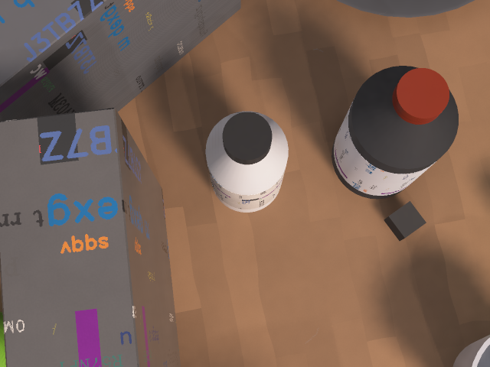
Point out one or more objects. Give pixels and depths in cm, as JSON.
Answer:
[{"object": "cube", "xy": [404, 221], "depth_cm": 55.2}]

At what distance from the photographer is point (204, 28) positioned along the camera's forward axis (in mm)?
580

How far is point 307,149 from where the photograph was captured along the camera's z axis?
583 mm

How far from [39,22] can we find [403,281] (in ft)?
1.043

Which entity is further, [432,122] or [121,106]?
[121,106]

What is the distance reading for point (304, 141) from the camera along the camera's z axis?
584mm

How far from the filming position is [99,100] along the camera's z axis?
542 millimetres

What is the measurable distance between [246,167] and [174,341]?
144 mm

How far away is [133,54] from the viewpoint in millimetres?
521

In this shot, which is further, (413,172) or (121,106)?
(121,106)

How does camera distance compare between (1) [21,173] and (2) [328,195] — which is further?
(2) [328,195]

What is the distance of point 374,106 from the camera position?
45.7cm

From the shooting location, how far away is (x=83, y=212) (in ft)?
1.162

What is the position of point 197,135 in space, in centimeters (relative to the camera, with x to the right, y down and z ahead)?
(-3.7, -3.7, 58.5)

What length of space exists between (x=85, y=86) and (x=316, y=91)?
185mm

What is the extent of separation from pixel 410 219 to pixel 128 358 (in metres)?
0.279

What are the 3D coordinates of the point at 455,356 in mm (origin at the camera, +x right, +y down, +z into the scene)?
(154, 127, 553)

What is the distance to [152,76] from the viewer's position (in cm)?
58.2
